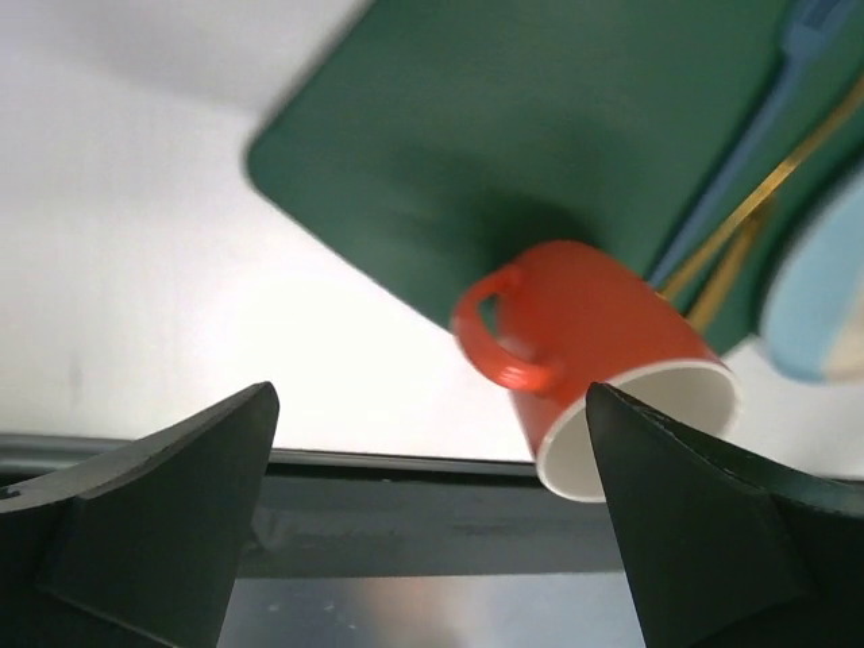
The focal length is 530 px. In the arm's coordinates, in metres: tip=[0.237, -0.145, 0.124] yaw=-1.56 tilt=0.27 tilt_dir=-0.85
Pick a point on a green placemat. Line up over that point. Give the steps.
Green placemat: pixel (469, 131)
Where the gripper would land: (379, 212)
Offset right in the image ≈ 0.038 m
Offset up in the image ≈ 0.033 m
Image right, in the arm's axes = (cos(yaw), sin(yaw)) = (cos(-1.56), sin(-1.56)) = (0.011, -1.000)
Image up, in the arm's axes = (-sin(yaw), cos(yaw)) = (1.000, 0.011)
Move = offset right × image right + offset up × image up = 0.038 × (0.011, -1.000) + 0.033 × (1.000, 0.011) = (0.033, -0.038) m
New position = tip + move = (0.237, -0.145) + (0.033, -0.038) = (0.270, -0.183) m
Length of the move = √(0.033² + (-0.038)²) = 0.050 m
Lined up already (within 0.02 m)? 0.050 ≥ 0.02, so no
